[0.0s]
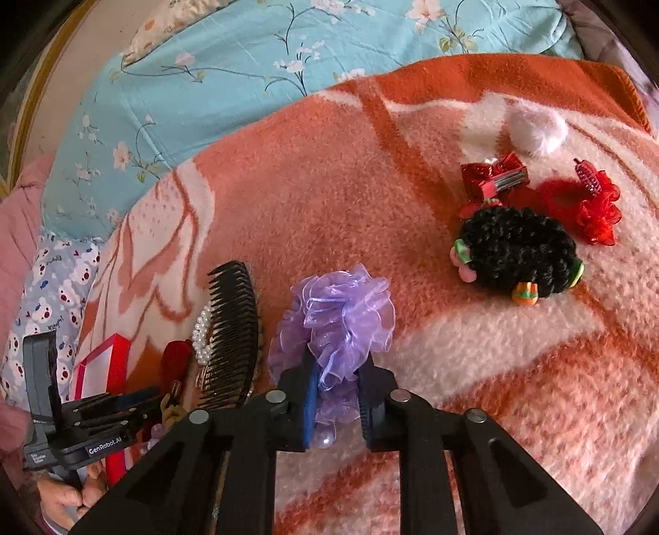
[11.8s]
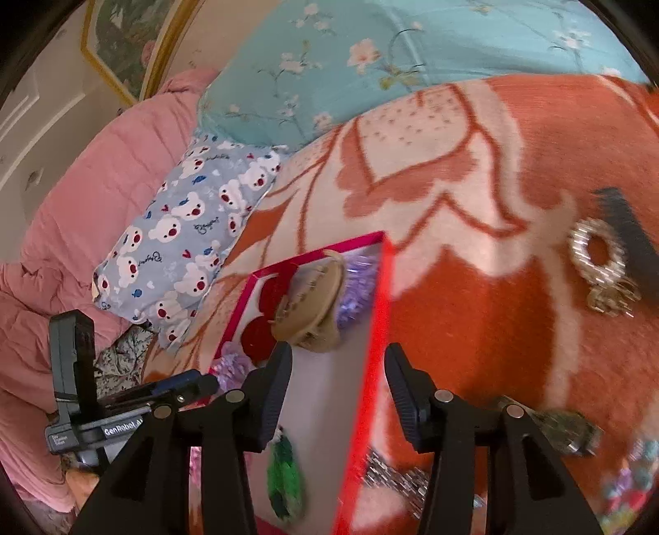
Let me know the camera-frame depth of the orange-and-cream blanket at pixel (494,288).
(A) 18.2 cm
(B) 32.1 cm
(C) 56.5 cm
(A)
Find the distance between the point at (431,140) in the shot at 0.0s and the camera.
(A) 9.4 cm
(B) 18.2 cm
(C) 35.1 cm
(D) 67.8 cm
(B)
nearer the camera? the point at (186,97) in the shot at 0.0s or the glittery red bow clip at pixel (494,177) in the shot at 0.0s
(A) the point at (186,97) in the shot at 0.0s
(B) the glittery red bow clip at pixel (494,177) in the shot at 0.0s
(B)
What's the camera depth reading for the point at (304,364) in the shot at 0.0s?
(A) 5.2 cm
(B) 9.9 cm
(B)
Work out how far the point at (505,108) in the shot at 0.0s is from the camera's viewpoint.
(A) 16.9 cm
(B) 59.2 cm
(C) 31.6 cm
(A)
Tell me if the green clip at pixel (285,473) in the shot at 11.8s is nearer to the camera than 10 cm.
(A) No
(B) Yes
(A)
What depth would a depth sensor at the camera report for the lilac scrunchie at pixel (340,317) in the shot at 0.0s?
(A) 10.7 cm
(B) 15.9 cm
(A)
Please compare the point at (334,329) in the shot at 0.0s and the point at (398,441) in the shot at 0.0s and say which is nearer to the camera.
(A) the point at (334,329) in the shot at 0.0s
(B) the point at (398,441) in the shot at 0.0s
(B)
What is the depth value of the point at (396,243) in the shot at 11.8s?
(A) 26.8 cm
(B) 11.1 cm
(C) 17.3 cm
(A)
